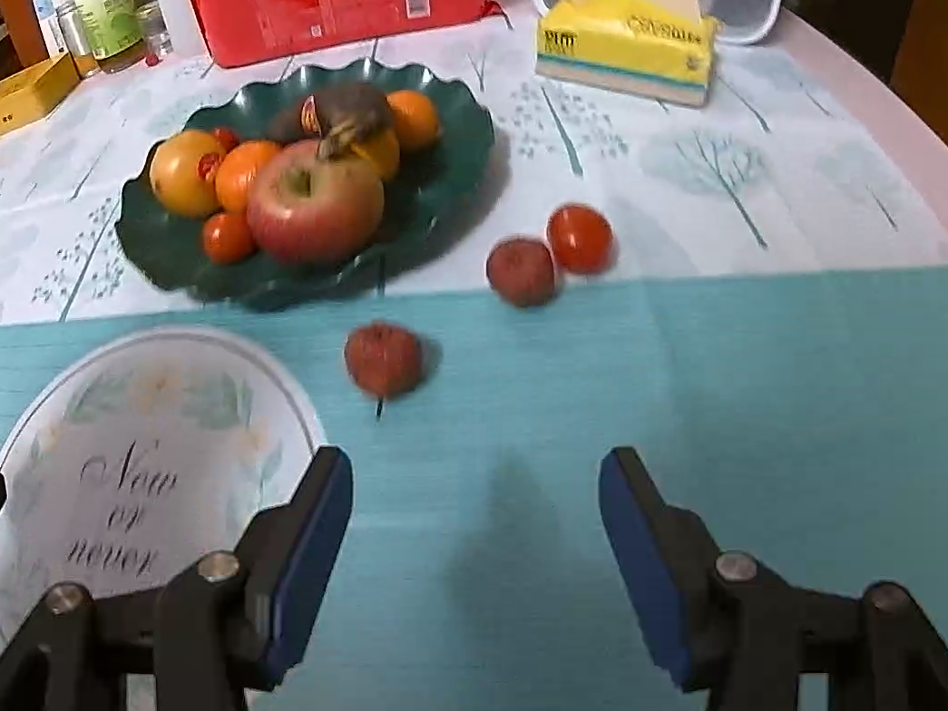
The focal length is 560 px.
less depth (the tomato near column 581, row 236 vs the dark green scalloped plate): The tomato
the tomato near column 581, row 236 width estimate: 3.1 centimeters
